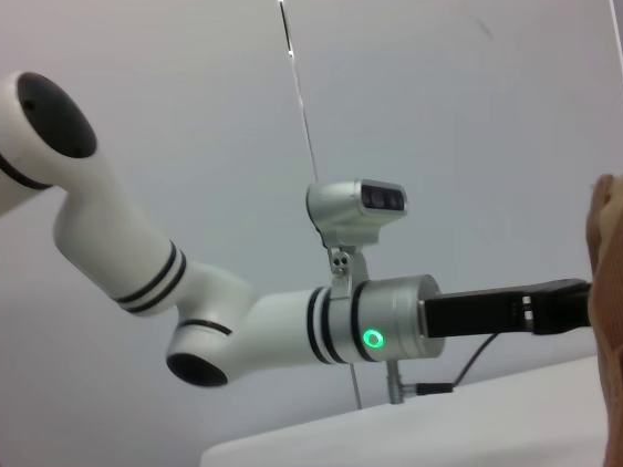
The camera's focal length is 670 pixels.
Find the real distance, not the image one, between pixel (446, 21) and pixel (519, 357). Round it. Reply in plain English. Close to 44 centimetres.
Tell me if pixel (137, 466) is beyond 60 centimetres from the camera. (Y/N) Y.
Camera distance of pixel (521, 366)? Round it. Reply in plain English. Somewhere near 88 centimetres.
